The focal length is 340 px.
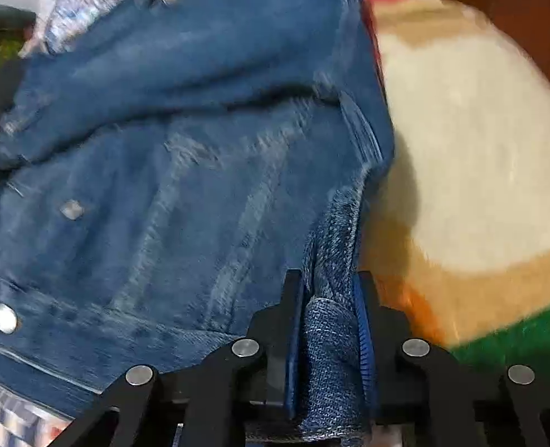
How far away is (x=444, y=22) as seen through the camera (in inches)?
10.21

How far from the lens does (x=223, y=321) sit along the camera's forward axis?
0.537 feet

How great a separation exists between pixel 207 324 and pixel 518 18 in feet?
4.28

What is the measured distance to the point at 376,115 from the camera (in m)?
0.19

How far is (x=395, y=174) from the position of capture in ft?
0.62

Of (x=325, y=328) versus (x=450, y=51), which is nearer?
(x=325, y=328)

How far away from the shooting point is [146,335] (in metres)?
0.16

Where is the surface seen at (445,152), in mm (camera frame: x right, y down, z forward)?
(102, -42, 186)

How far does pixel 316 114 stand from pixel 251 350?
0.18 meters

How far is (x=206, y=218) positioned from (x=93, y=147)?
0.489 feet

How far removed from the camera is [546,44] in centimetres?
72.5

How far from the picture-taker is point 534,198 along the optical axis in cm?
15.5

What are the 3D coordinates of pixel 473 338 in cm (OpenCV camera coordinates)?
(8.6, 5.3, 12.9)

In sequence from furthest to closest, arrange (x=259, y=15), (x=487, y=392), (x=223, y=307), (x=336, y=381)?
(x=259, y=15) → (x=223, y=307) → (x=336, y=381) → (x=487, y=392)

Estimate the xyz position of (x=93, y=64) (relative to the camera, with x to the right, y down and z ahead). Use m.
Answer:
(-0.206, -0.167, 0.312)

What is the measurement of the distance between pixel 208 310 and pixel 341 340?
0.09m

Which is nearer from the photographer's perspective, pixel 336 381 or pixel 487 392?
pixel 487 392

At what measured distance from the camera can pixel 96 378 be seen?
0.14 meters

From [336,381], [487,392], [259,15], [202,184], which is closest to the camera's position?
[487,392]

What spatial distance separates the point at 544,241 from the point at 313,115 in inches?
6.57

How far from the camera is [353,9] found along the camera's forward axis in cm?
24.1

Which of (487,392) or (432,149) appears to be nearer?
(487,392)

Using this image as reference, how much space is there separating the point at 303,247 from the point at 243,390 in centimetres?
11.1
